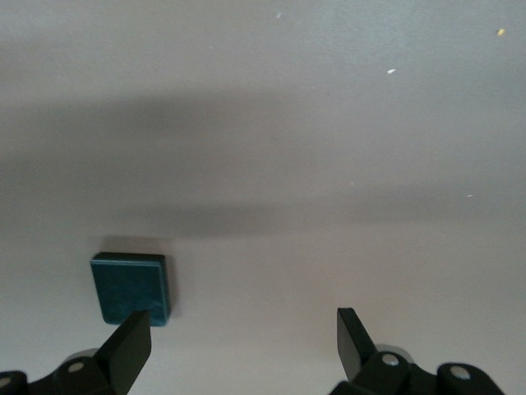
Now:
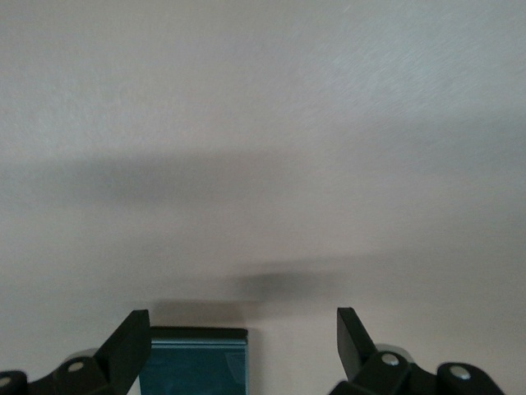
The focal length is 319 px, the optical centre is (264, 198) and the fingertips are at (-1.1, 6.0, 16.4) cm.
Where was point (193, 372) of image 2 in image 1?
[126, 280]
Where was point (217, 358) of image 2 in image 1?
[142, 271]
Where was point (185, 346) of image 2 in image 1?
[121, 263]
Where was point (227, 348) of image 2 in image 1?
[148, 266]
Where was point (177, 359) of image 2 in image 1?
[117, 271]
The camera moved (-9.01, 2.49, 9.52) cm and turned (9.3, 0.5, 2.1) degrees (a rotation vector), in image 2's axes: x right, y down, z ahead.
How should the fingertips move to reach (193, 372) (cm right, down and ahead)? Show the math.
In image 1: (126, 280)
Lens distortion: small
Corrected for the turn = (126, 280) rotated by (-9.3, -0.5, -2.1) degrees = (119, 344)
Shift in x = 119 - 193 = -74 px
Pixels from centre = 119 - 264 = -145 px
Depth = (focal length · move right - pixels from centre · move ahead) / shift = (319 · (-9.01) - (-145) · 9.52) / (-74) = (-2874.19 - (-1380.4)) / (-74) = -1493.79 / (-74) = 20.2 cm
Right of the camera = (x - centre x) · depth / focal length = (193 - 264) · 20.2 / 319 = -4.5 cm
Down from the camera = (y - centre y) · depth / focal length = (372 - 198) · 20.2 / 319 = 11.0 cm
Offset = (right, down, depth) - fingertips = (-4.5, 11.0, 20.2) - (-1.1, 6.0, 16.4) = (-3.4, 5.0, 3.8) cm
If I closed now, would that point be between the fingertips? no
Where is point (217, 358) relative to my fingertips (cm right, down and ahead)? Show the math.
In image 1: (142, 271)
Lens distortion: small
Corrected for the turn = (142, 271) rotated by (-9.3, -0.5, -2.1) degrees = (136, 333)
Shift in x = 136 - 217 = -81 px
Pixels from centre = 136 - 264 = -128 px
Depth = (focal length · move right - pixels from centre · move ahead) / shift = (319 · (-9.01) - (-128) · 9.52) / (-81) = (-2874.19 - (-1218.56)) / (-81) = -1655.63 / (-81) = 20.4 cm
Right of the camera = (x - centre x) · depth / focal length = (217 - 264) · 20.4 / 319 = -3.0 cm
Down from the camera = (y - centre y) · depth / focal length = (358 - 198) · 20.4 / 319 = 10.2 cm
Offset = (right, down, depth) - fingertips = (-3.0, 10.2, 20.4) - (-1.1, 6.0, 16.4) = (-1.9, 4.2, 4.0) cm
If I closed now, would that point be between the fingertips? no
